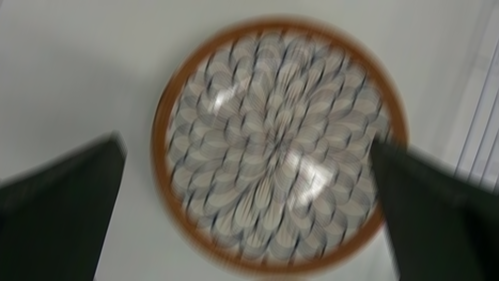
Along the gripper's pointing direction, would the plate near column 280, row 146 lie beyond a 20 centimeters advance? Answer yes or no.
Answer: no
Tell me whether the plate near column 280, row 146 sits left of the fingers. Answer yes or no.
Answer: no
